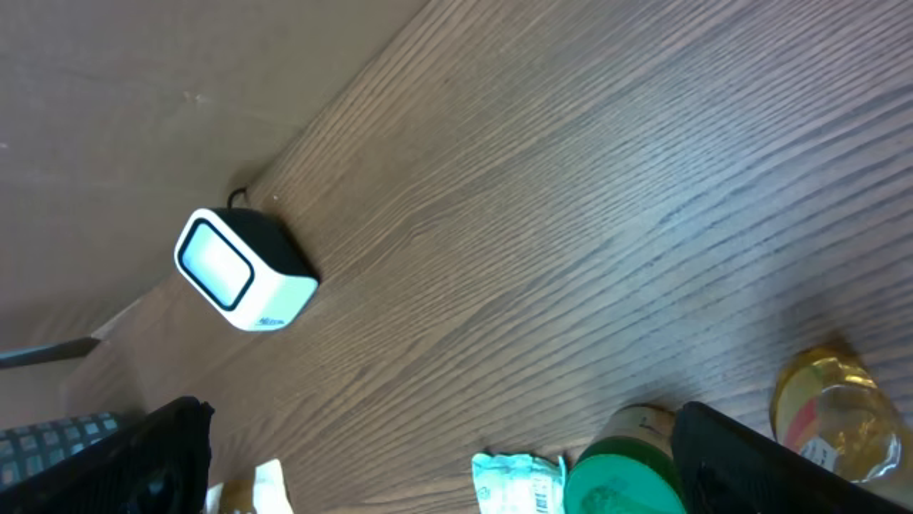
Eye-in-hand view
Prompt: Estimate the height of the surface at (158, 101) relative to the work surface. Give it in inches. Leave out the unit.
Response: 5.4

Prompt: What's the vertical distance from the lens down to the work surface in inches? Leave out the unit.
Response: 13.0

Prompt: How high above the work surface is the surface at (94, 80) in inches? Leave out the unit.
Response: 7.3

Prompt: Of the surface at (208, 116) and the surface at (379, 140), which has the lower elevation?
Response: surface at (379, 140)

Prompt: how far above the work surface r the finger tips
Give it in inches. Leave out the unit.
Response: 9.9

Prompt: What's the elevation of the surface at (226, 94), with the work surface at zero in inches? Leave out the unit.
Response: 3.7

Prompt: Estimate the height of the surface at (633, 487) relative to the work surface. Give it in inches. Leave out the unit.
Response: 3.3

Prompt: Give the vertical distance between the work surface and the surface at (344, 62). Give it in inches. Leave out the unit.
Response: 0.8

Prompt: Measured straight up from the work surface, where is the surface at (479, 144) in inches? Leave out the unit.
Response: 0.0

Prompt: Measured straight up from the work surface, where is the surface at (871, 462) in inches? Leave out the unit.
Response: 3.3

